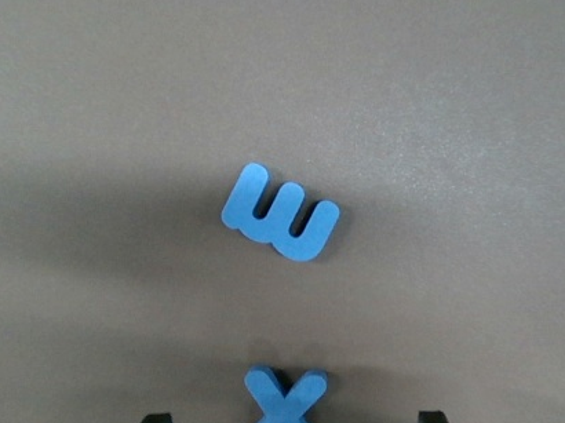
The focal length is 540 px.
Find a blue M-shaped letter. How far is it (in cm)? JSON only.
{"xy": [270, 228], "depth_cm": 18.3}
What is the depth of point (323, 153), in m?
0.189
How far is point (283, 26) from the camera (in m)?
0.184
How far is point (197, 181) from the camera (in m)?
0.189
